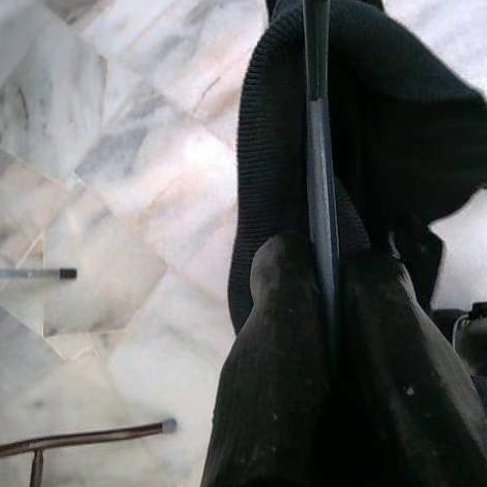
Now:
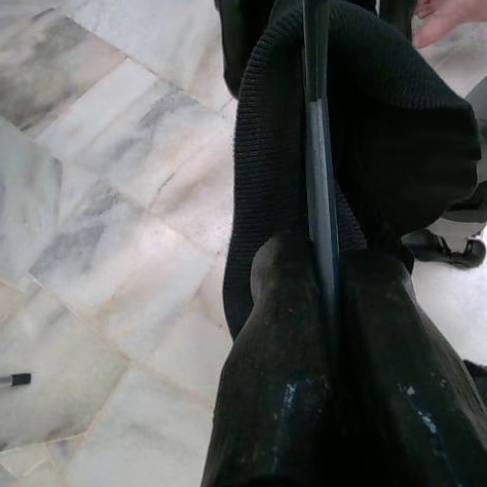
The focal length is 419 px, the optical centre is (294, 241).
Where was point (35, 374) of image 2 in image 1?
[80, 270]
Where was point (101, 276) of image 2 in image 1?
[142, 181]
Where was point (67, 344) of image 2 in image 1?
[109, 245]
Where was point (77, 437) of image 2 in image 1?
[117, 331]
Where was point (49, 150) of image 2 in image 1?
[95, 46]
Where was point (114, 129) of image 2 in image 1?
[160, 26]
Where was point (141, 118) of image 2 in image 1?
[188, 13]
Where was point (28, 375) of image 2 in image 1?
[74, 271]
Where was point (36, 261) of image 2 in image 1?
[81, 161]
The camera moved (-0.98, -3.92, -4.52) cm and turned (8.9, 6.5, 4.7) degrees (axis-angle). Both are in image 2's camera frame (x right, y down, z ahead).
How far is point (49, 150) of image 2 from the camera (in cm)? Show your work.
In image 1: (95, 46)
Lens distortion: small
With the camera's turn undone = (95, 46) rotated by (-8.9, -6.5, -4.7) degrees = (33, 129)
Disparity in y = 129 - 150 = -21 px
Pixels from centre = 129 - 241 = -112 px
Depth = (focal length * move down - pixels from centre * move ahead) / disparity = (419 * (-3.92) - (-112) * (-4.52)) / (-21) = (-1642.48 - 506.24) / (-21) = -2148.72 / (-21) = 102.3 cm
